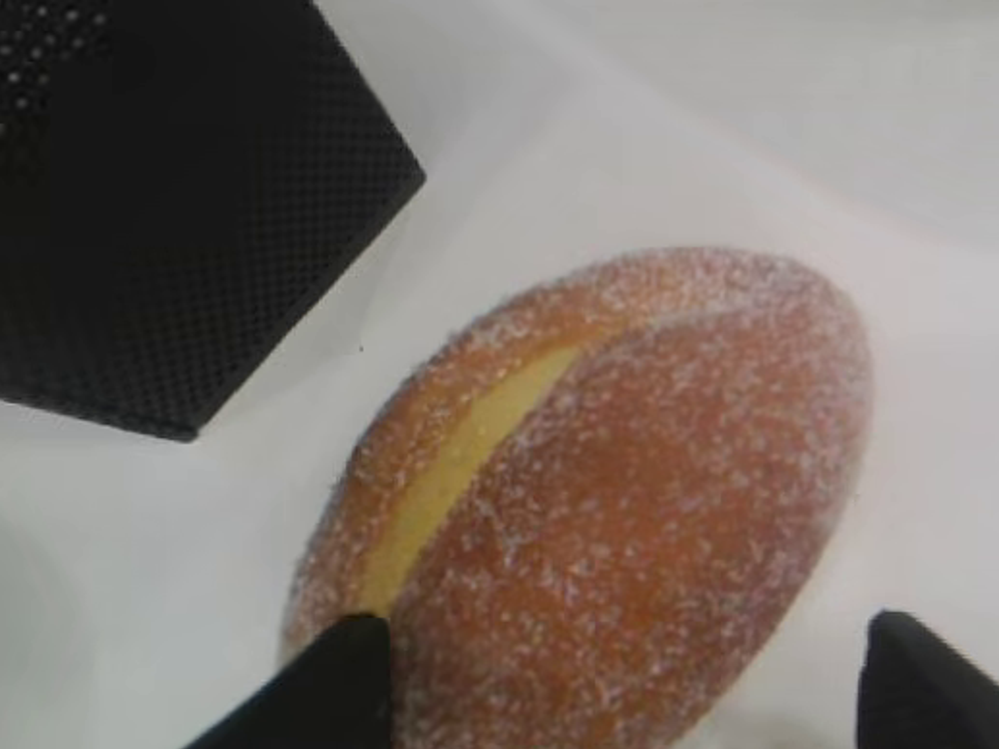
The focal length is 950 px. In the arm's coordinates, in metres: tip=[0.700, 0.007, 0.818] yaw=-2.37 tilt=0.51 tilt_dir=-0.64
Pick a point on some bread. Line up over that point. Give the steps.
Bread: pixel (609, 562)
Where the gripper would land: (626, 682)
Gap right in the image ≈ -0.002 m
Gap up in the image ≈ 0.015 m
Image right, in the arm's axes = (cos(yaw), sin(yaw)) = (cos(-2.37), sin(-2.37)) = (-0.717, -0.697)
Image up, in the arm's axes = (-sin(yaw), cos(yaw)) = (0.697, -0.717)
Move = gap right × image right + gap up × image up = -0.002 × (-0.717, -0.697) + 0.015 × (0.697, -0.717) = (0.012, -0.009) m
Goal = tip + move = (0.700, 0.007) + (0.012, -0.009) = (0.712, -0.002) m
Length of the move = √(0.012² + (-0.009)²) = 0.015 m
Lined up to begin with (within 0.02 m)? 0.015 < 0.02, so yes
